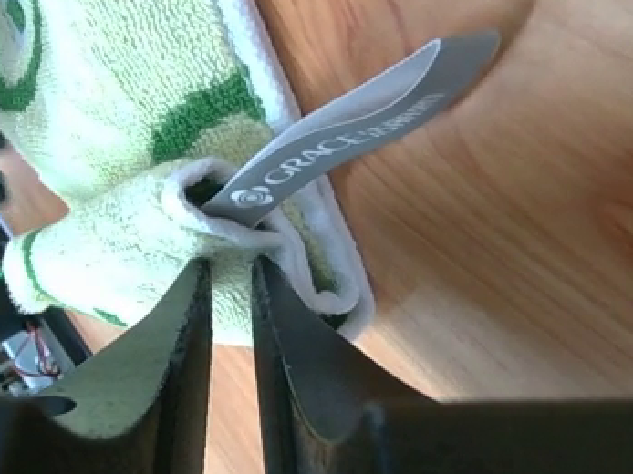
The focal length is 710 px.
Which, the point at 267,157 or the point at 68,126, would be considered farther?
the point at 68,126

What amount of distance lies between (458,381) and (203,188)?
58 mm

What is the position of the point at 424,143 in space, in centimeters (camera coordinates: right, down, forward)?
(1.6, -1.4, 10.7)

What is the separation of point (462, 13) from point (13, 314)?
47.4cm

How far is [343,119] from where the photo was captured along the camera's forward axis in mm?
99

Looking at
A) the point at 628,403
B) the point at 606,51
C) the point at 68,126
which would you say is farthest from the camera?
the point at 68,126

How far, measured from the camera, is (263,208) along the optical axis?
0.124 metres

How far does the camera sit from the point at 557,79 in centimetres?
8.4

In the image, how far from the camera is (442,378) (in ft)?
0.443

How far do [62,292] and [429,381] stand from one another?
92 mm

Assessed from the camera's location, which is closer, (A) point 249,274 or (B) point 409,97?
(B) point 409,97

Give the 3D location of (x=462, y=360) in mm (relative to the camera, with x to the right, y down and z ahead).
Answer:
(25, 21, 127)

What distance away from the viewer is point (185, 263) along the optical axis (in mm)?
141

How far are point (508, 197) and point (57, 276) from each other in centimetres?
11.4

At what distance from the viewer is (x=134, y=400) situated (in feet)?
0.257

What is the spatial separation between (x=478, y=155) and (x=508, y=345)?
0.033 metres

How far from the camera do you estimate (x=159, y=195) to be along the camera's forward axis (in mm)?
130

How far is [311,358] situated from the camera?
0.095m

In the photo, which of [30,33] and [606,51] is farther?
[30,33]

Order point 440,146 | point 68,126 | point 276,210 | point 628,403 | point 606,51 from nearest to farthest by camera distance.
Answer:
1. point 628,403
2. point 606,51
3. point 440,146
4. point 276,210
5. point 68,126

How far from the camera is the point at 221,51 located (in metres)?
0.121

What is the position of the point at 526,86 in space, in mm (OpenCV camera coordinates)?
(25, -18, 87)

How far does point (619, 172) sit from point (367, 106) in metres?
0.032
